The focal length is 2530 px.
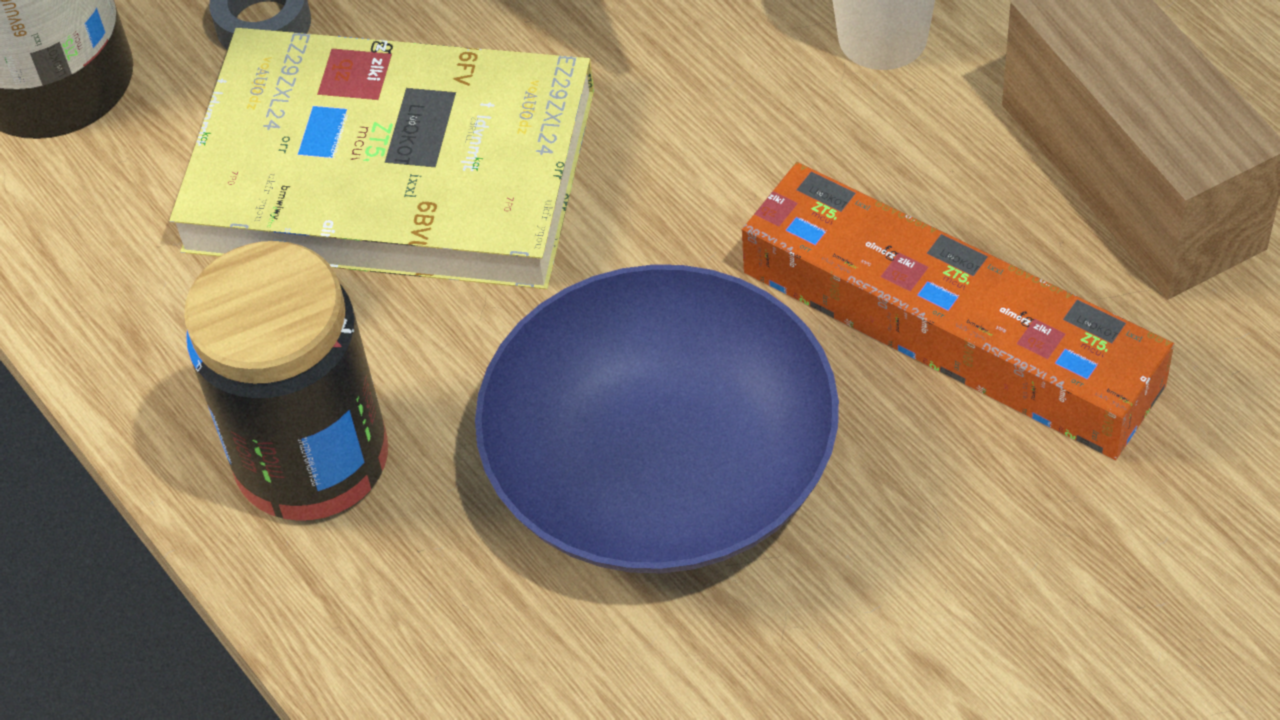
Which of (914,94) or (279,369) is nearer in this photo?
(279,369)

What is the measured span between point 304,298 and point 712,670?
0.243 m

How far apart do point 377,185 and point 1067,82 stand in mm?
341

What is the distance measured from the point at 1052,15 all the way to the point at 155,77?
0.472 meters

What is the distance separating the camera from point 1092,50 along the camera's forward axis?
1.207m

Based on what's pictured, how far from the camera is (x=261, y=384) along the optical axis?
1085 millimetres

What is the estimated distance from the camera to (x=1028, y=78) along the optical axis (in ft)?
4.096

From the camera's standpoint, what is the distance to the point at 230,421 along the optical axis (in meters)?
1.112

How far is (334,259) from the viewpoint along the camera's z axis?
125.6 cm

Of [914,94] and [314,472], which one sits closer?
[314,472]

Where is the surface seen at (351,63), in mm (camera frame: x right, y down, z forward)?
(-149, -153, 1301)

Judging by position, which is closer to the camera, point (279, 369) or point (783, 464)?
point (279, 369)

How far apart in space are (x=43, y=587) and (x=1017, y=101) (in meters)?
0.972

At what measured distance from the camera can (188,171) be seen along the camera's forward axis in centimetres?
126.7

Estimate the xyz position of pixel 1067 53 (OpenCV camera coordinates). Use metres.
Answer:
(0.204, -0.147, 1.207)

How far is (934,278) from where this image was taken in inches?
46.73

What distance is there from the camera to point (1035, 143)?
50.21 inches
